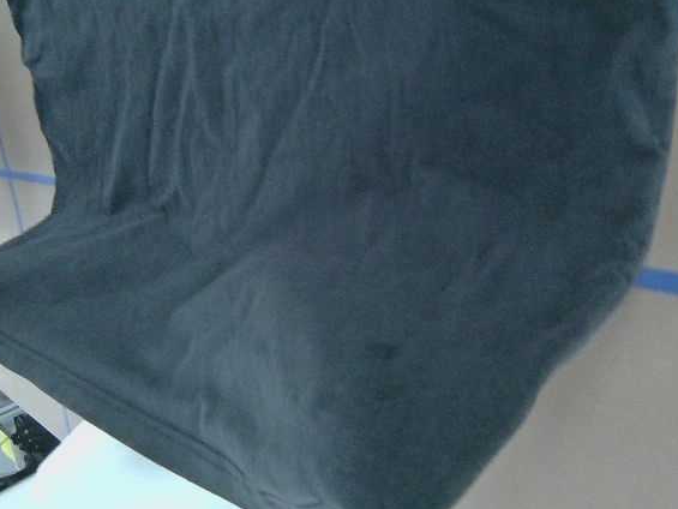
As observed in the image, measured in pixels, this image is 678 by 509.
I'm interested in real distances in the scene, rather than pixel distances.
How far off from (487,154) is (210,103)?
201mm

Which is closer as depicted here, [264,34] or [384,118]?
[384,118]

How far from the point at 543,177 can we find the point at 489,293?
6.1cm

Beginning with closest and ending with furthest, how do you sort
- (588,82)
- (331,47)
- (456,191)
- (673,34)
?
(673,34) < (588,82) < (456,191) < (331,47)

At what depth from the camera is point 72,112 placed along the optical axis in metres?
0.508

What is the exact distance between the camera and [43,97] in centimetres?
53.8

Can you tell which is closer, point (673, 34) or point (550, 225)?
point (673, 34)

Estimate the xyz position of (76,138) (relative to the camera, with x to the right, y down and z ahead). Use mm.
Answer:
(-248, -109, 517)

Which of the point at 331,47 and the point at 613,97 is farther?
the point at 331,47

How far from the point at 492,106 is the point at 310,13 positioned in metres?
0.121

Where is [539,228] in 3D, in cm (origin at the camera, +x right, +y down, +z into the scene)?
(9.3, -1.2, 25.9)

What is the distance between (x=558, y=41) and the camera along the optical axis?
0.771 ft

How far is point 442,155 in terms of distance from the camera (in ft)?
0.922

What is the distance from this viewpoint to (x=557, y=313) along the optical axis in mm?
262

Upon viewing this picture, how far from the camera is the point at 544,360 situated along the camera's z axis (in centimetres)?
26.8

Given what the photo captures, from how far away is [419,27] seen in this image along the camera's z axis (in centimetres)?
27.0

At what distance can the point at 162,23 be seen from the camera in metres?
0.383

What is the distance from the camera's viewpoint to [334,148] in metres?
0.320

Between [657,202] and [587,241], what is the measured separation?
0.105 feet

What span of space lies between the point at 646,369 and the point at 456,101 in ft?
0.492

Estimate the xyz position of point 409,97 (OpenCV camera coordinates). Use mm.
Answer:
(36, -79, 280)

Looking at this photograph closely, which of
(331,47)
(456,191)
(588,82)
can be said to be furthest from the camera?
(331,47)

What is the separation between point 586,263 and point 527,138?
62 millimetres
